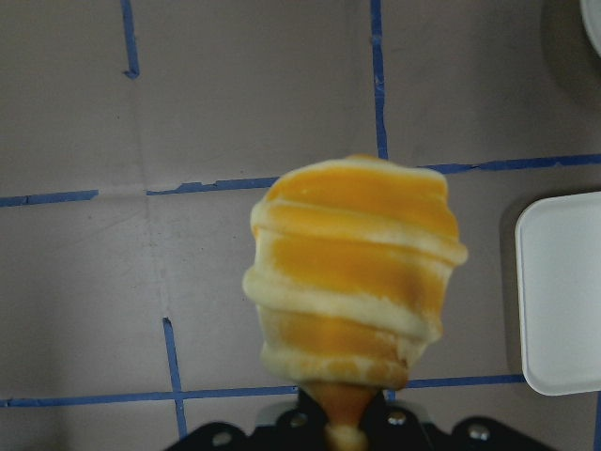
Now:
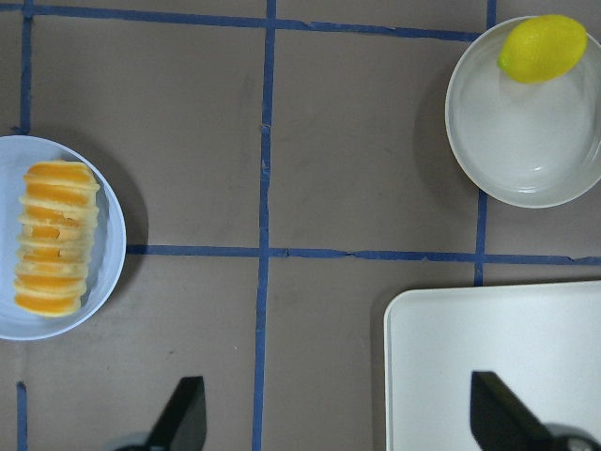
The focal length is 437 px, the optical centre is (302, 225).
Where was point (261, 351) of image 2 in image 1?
hidden
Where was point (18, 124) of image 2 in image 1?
[128, 69]
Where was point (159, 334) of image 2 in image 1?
hidden
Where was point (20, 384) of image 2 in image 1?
[165, 320]
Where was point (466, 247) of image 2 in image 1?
out of view
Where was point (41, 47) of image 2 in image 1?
out of view
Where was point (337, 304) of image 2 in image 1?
[464, 220]
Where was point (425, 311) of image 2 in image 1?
[560, 219]
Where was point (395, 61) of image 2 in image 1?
out of view
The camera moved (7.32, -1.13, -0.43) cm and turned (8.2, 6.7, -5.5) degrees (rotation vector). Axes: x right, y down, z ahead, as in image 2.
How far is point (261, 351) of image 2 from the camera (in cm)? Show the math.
In image 1: hidden, so can't triangulate
Estimated depth ~ 46.9 cm
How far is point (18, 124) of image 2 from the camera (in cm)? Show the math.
In image 1: (128, 69)
Lens distortion: small
Corrected for the turn = (128, 69) rotated by (-8.2, -6.7, 5.5) degrees = (88, 112)
Parallax in x = 88 - 18 = 70 px
Pixels from centre = 88 - 302 = -214 px
Depth = (focal length * move right - pixels from centre * move ahead) / parallax = (437 * 7.32 - (-214) * (-0.43)) / 70 = (3198.84 - 92.02) / 70 = 3106.82 / 70 = 44.4 cm
